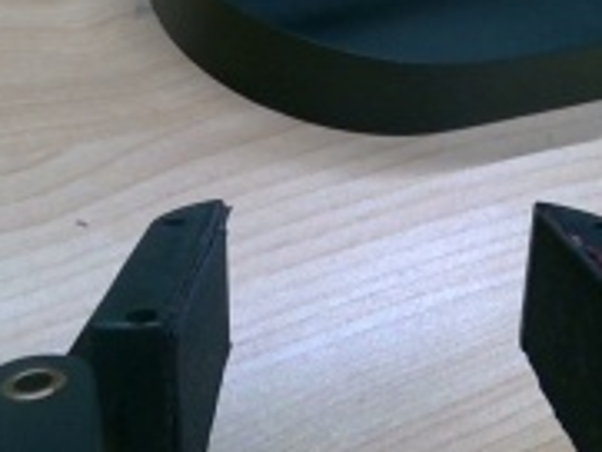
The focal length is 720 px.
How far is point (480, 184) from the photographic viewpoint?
0.21m

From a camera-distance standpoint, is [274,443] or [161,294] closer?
[161,294]

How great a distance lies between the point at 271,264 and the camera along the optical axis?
0.19 meters

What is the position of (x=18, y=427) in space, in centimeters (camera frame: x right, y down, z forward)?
(-2.4, 1.7, 6.2)

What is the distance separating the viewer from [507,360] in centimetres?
18.0

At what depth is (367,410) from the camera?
0.547 feet

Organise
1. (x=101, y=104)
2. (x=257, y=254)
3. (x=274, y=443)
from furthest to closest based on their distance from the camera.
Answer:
(x=101, y=104) > (x=257, y=254) > (x=274, y=443)

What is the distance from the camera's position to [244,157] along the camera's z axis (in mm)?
205

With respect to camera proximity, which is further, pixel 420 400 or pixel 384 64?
pixel 384 64

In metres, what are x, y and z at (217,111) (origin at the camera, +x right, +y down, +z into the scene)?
(-0.025, -0.034, 0.215)

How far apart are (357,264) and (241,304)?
33 millimetres

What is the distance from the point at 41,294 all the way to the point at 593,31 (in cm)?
21.1

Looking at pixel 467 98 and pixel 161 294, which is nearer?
pixel 161 294

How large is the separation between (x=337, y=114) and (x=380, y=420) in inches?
3.56

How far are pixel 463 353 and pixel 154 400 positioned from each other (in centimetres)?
12.0

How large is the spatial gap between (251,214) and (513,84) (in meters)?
0.09

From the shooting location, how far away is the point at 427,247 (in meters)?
0.20

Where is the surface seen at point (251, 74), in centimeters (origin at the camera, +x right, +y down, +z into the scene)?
(-1.5, -4.4, 21.1)

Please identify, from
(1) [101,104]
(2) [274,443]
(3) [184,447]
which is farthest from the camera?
(1) [101,104]

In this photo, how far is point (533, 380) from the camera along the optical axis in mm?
177

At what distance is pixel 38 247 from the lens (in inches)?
7.04

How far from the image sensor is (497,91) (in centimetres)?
21.5
